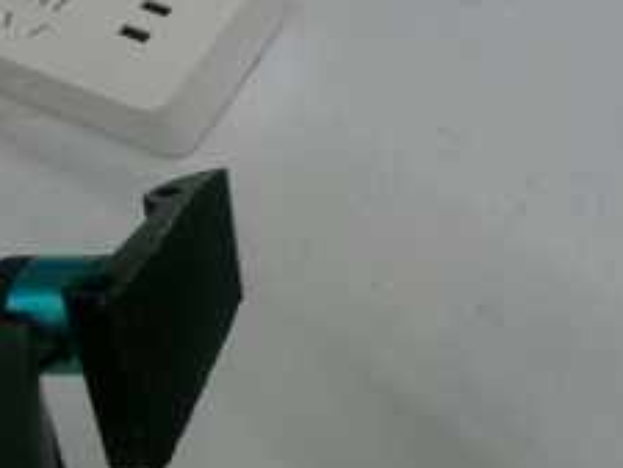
* **pixel (303, 322) depth (from camera):** 8.0 inches.
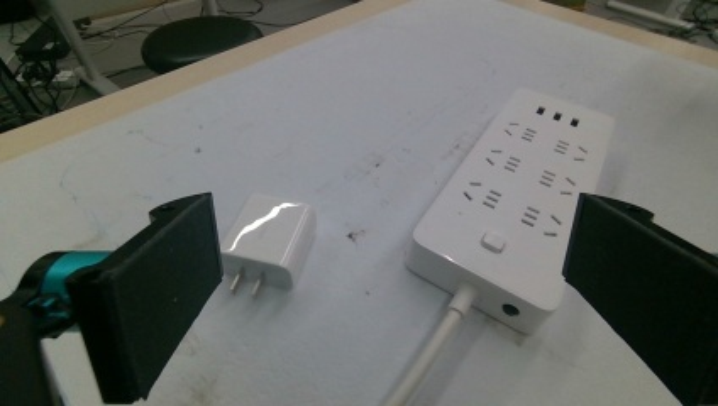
* **pixel (469, 185) depth (from camera):** 9.7 inches.
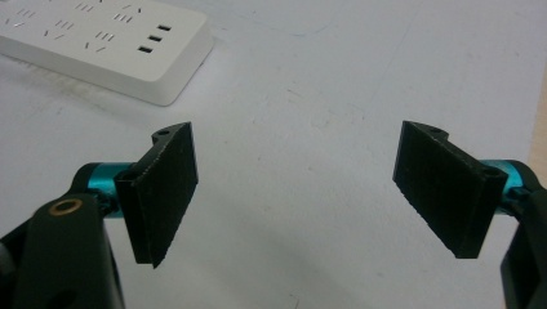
* **pixel (223, 228) depth (from camera):** 7.1 inches.
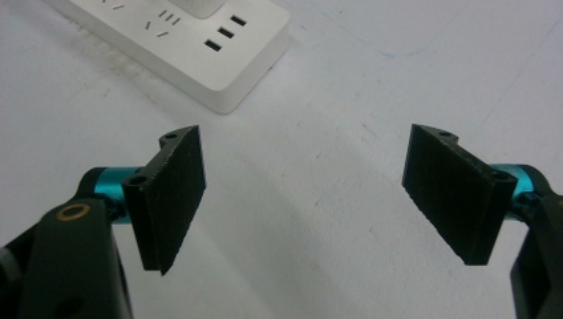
* **pixel (559, 145) depth (from camera):** 8.3 inches.
